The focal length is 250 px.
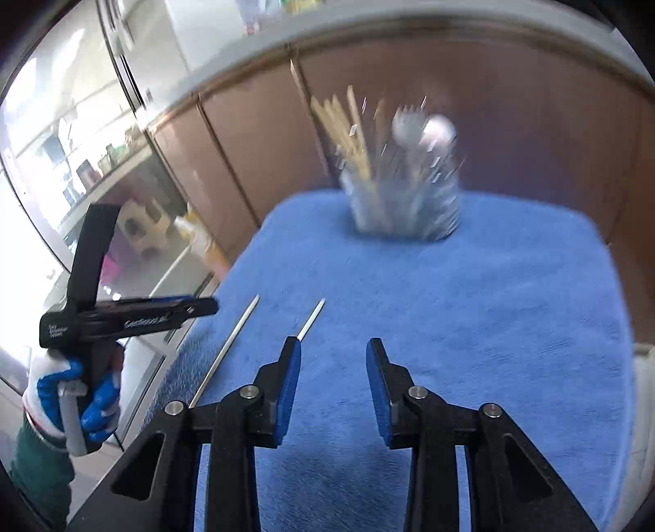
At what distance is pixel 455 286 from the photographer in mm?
257

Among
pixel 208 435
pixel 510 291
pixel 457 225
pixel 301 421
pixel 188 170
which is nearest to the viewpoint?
pixel 208 435

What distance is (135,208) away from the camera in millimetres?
1372

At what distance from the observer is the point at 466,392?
0.18 metres

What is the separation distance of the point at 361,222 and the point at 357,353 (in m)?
0.18

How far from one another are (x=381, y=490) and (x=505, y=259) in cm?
28.2

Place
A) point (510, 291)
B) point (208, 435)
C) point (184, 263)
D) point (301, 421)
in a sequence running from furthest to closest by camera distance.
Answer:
point (184, 263)
point (510, 291)
point (301, 421)
point (208, 435)

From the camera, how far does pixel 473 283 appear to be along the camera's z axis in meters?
0.25

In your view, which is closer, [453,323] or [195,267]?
[453,323]

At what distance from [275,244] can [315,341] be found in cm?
19.6

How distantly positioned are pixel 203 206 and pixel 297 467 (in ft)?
2.42

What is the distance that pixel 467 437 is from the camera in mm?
62

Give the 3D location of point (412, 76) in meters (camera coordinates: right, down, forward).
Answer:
(0.109, -0.278, 0.252)

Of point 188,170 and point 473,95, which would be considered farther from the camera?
point 188,170

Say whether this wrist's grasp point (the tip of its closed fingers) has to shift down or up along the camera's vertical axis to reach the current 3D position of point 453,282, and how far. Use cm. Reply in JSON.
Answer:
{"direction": "up", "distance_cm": 3.2}

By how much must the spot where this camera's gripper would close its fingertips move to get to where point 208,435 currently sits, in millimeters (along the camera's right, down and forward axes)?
(-42, 15, -66)

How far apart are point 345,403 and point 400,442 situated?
0.16 metres

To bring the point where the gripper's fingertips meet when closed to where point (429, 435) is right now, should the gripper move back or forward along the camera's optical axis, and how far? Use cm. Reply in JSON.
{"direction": "back", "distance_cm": 7.1}

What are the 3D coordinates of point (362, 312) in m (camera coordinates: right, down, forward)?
(0.032, 0.036, 0.272)

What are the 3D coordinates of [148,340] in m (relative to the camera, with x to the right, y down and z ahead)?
(-0.726, 0.242, 0.776)

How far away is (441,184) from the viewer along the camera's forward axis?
0.25 meters

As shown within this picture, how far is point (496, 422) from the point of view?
58 mm

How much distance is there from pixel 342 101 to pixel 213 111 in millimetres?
288

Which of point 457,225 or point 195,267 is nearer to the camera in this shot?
point 457,225

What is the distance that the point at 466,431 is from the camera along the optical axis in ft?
0.20

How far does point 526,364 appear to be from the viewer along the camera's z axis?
0.579ft

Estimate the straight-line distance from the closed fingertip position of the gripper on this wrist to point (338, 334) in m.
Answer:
0.13
